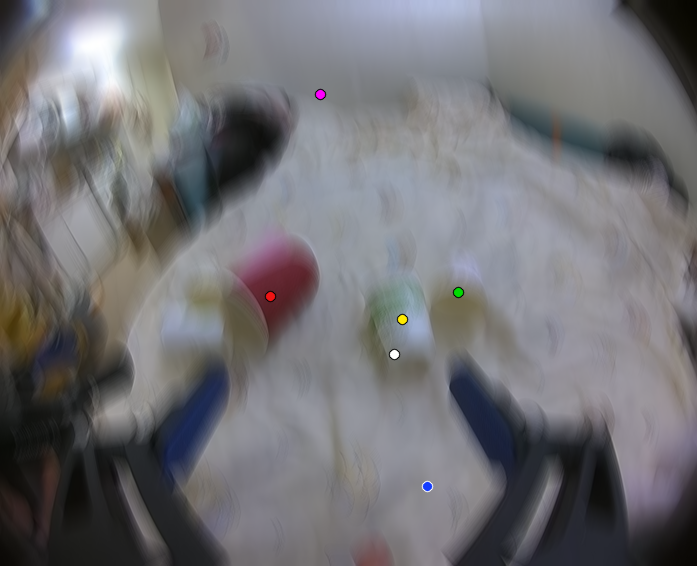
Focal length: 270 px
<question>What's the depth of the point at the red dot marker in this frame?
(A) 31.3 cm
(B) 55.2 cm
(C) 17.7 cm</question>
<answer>(A)</answer>
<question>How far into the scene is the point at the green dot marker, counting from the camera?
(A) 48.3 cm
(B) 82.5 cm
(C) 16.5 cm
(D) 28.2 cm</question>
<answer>(D)</answer>
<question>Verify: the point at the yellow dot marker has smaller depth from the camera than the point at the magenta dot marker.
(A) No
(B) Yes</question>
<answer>(B)</answer>
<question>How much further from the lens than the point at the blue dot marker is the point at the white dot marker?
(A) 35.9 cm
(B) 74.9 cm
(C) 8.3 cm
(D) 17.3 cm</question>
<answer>(C)</answer>
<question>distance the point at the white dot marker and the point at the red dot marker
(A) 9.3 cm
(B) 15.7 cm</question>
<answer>(B)</answer>
